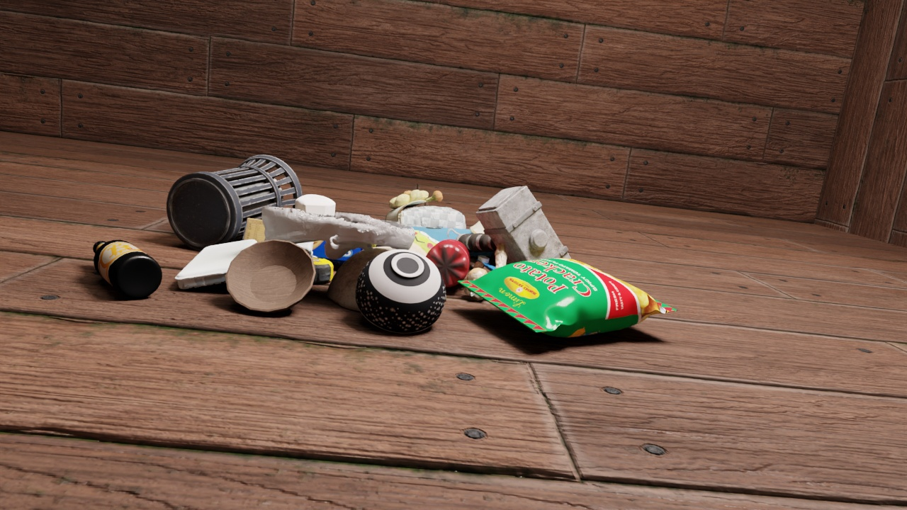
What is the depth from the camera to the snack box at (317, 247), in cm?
114.0
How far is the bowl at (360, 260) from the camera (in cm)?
97.7
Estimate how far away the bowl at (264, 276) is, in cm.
87.9
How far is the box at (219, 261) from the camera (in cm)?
100.3
